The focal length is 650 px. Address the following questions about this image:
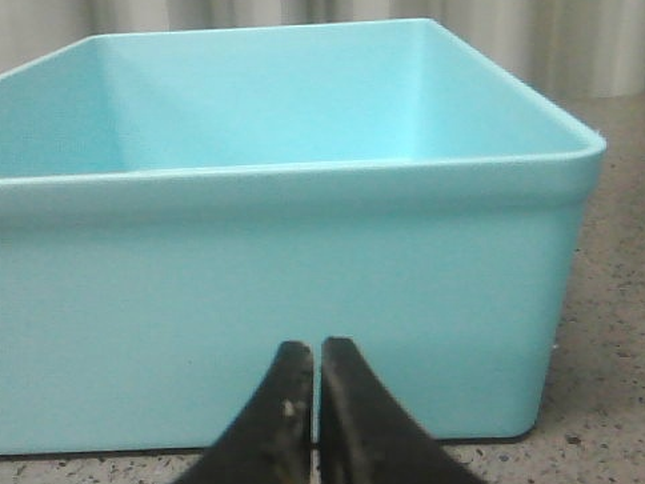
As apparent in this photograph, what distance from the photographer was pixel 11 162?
0.319m

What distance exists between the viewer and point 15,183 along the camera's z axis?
17.9 cm

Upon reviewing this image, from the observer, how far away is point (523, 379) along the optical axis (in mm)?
217

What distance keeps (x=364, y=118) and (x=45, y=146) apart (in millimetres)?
225

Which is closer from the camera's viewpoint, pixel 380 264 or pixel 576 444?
pixel 380 264

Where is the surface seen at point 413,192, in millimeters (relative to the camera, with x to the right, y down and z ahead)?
(25, -14, 181)

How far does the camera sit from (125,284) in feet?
0.641

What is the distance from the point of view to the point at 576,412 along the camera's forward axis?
0.245 meters

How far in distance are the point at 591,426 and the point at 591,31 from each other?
0.519m

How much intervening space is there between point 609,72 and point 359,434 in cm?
65.8

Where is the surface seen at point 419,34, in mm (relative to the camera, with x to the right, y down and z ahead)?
(67, -145, 460)

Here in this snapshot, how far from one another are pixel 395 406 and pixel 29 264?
0.142m

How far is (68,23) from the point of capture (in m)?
0.603

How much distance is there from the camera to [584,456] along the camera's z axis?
226 mm

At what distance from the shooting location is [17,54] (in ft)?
2.000

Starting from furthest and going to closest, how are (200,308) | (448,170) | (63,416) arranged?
(63,416) > (200,308) > (448,170)

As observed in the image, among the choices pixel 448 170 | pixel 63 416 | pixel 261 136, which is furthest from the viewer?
pixel 261 136

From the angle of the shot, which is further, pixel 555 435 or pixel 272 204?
pixel 555 435

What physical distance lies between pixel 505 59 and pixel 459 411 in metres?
0.481

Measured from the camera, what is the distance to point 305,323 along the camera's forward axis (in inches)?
8.02

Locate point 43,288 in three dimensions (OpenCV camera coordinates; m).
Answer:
(-0.083, 0.014, 0.196)

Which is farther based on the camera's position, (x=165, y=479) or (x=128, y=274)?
(x=165, y=479)

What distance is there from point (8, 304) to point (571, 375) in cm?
20.7
